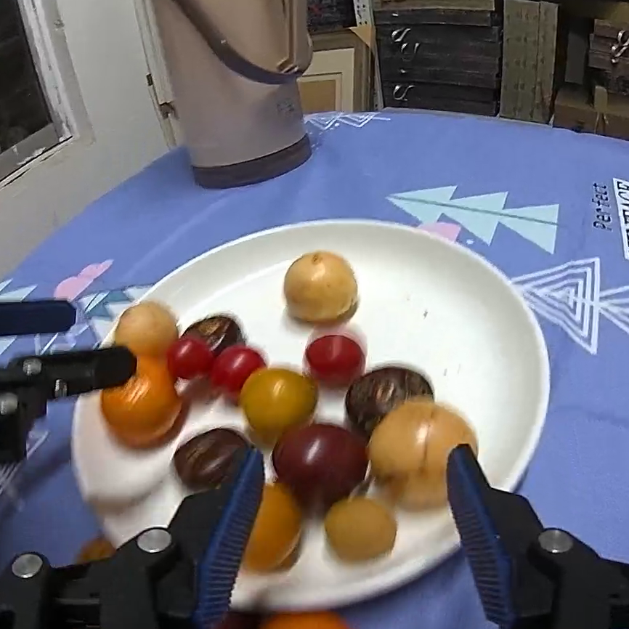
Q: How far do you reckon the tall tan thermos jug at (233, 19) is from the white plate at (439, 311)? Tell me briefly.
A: Just about 37.9 centimetres.
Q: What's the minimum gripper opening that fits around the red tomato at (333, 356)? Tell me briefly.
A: Approximately 3.1 centimetres.
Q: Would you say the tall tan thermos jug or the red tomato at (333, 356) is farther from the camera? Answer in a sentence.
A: It would be the tall tan thermos jug.
